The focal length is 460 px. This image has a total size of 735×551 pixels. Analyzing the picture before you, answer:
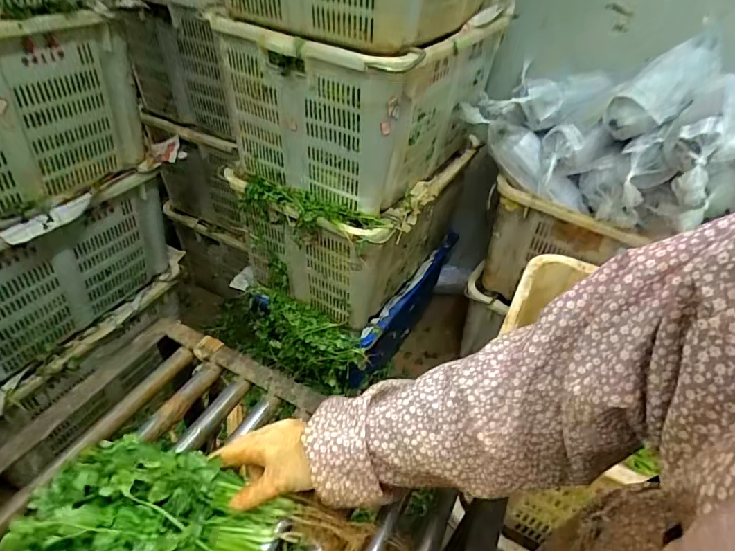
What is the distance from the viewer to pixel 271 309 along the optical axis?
1273 millimetres

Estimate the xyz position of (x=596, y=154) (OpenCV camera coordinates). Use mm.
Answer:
(546, -288, 1084)

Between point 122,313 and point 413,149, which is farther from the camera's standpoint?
point 122,313

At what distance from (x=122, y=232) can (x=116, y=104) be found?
1.019 ft

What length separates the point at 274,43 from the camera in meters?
0.834

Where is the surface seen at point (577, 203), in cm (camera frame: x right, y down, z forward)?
(49.7, -17.2, 107.8)

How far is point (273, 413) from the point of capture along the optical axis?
0.565 metres

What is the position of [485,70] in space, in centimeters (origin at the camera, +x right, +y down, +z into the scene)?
(32.7, -57.1, 126.5)

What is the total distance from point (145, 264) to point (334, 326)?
0.560 m

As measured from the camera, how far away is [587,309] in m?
0.329

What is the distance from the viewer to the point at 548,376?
0.348 m

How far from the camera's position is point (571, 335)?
0.338 meters

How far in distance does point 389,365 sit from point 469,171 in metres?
0.717

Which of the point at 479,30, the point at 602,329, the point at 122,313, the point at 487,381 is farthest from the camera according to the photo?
the point at 122,313

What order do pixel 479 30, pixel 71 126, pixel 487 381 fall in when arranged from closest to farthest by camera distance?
pixel 487 381 < pixel 71 126 < pixel 479 30

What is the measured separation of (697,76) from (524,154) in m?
0.389

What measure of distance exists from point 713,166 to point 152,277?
136.2 cm

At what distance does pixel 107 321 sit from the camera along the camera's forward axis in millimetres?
1196

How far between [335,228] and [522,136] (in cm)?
53.3

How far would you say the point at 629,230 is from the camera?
3.251 ft

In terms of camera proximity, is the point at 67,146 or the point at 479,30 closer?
the point at 67,146

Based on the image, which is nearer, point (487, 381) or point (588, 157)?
point (487, 381)

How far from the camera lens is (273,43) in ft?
2.738
